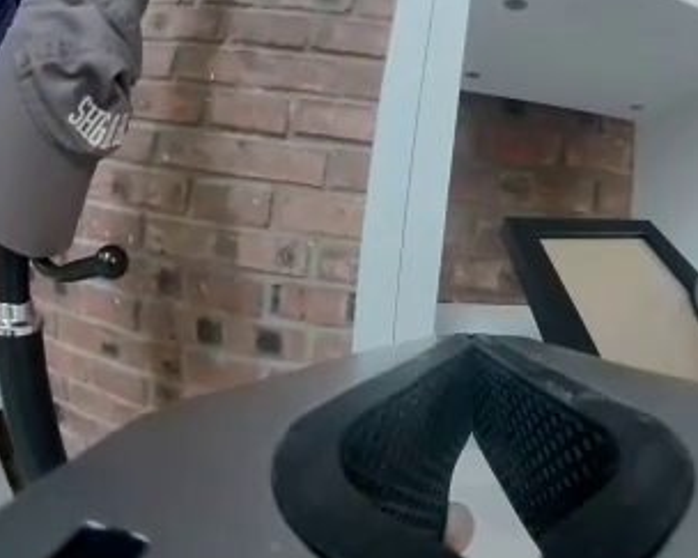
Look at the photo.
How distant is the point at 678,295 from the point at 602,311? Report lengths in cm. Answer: 5.5 centimeters
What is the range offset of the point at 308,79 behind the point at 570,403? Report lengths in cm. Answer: 33.4 centimeters
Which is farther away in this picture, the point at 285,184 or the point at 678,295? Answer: The point at 285,184
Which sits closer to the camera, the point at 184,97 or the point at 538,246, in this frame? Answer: The point at 538,246
